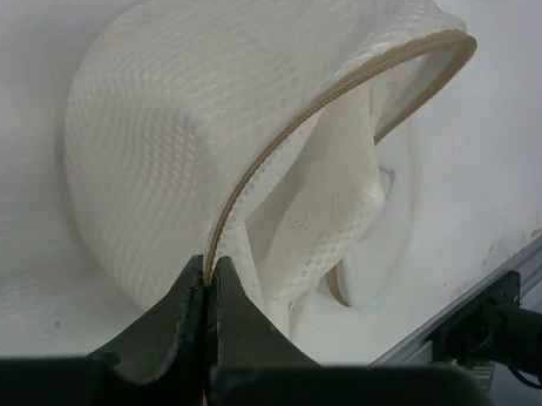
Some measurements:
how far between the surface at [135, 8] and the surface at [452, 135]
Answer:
around 329mm
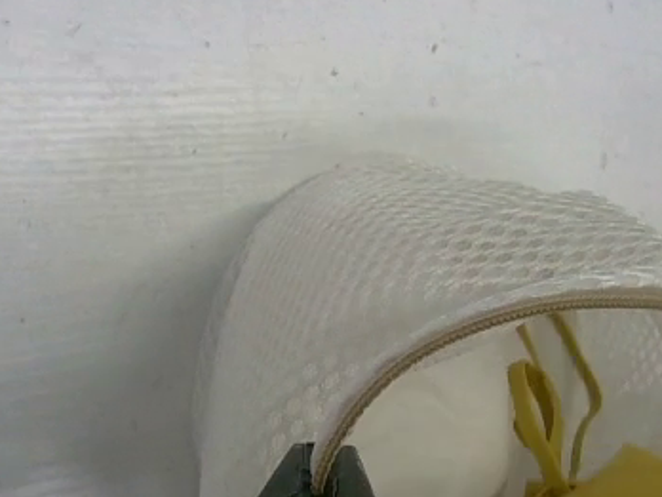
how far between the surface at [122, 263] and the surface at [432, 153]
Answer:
around 119mm
